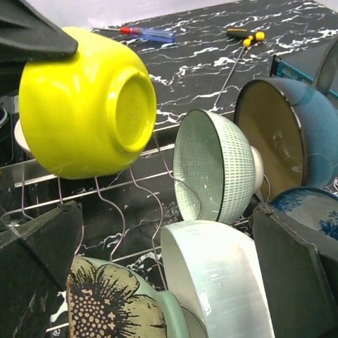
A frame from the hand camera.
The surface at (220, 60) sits 0.577 m from the camera.
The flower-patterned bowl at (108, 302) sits 0.156 m from the camera.
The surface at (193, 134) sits 0.293 m from the camera.
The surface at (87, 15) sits 0.684 m from the camera.
